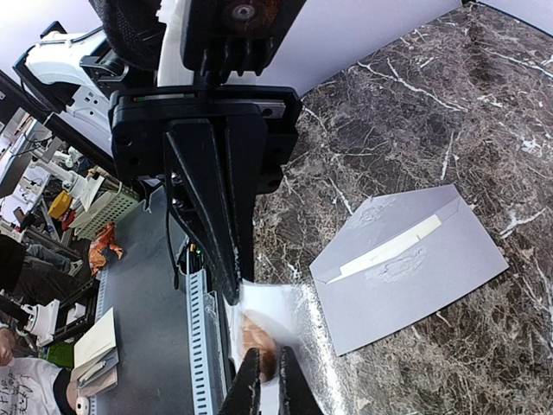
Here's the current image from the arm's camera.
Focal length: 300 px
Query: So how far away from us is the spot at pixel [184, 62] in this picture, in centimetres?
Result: 9.7 cm
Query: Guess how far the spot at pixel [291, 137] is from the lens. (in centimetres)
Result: 16.8 cm
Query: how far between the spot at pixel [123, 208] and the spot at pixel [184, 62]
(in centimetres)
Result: 81.3 cm
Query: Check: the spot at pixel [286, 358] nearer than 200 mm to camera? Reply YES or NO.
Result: YES
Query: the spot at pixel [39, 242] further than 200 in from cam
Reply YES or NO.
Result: NO
